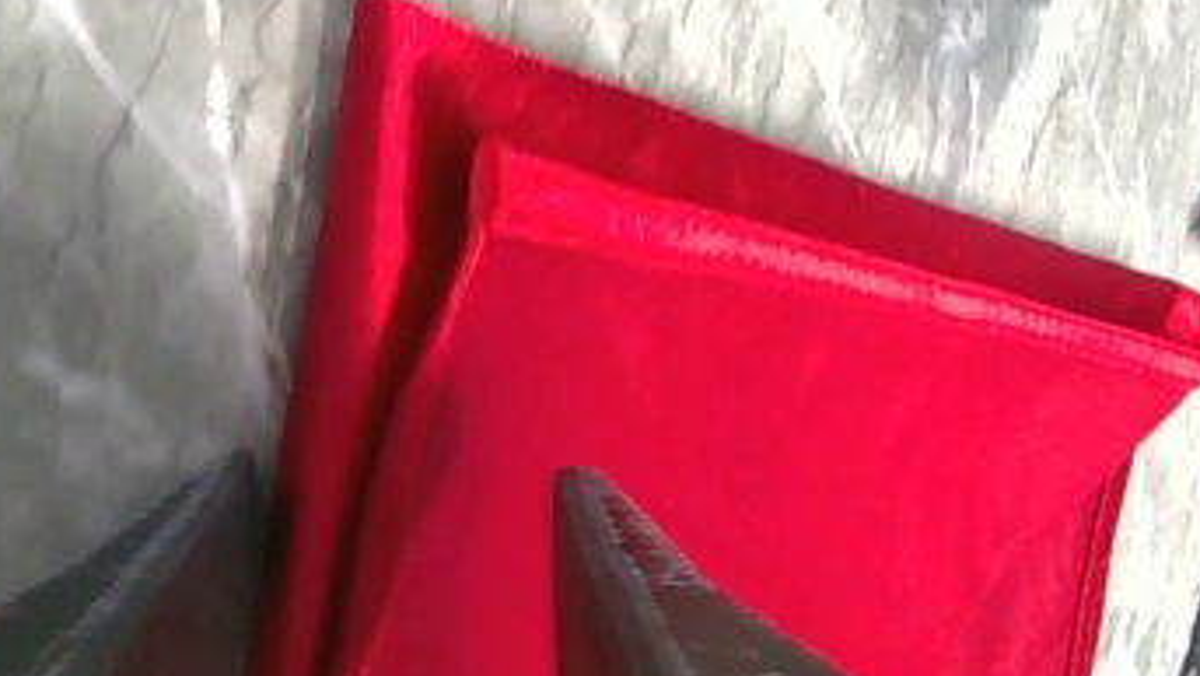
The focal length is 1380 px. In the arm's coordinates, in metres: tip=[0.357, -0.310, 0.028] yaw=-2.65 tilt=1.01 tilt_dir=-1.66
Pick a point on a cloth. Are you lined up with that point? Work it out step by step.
Cloth: at (862, 394)
Where the gripper would land if lowered vertically: (337, 481)
Error right in the picture ≈ 0.108 m
Error up in the picture ≈ 0.001 m
Picture right, in the arm's axes = (cos(yaw), sin(yaw)) = (cos(-2.65), sin(-2.65)) = (-0.882, -0.472)
Picture up, in the arm's axes = (-sin(yaw), cos(yaw)) = (0.472, -0.882)
Move = error right × picture right + error up × picture up = 0.108 × (-0.882, -0.472) + 0.001 × (0.472, -0.882) = (-0.095, -0.052) m
Goal = tip + move = (0.357, -0.310) + (-0.095, -0.052) = (0.262, -0.362) m
Length of the move = √((-0.095)² + (-0.052)²) = 0.108 m
Lined up (within 0.02 m)? 0.108 ≥ 0.02, so no
